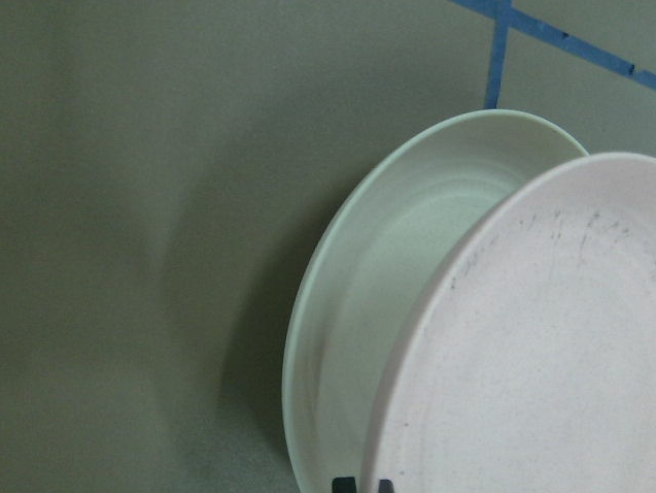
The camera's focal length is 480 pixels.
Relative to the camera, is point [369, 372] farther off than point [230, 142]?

Yes

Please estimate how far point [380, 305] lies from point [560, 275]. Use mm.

79

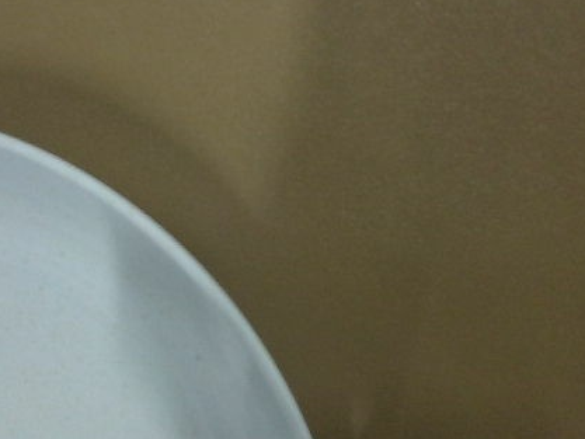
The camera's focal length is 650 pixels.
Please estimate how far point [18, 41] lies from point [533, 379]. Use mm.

154

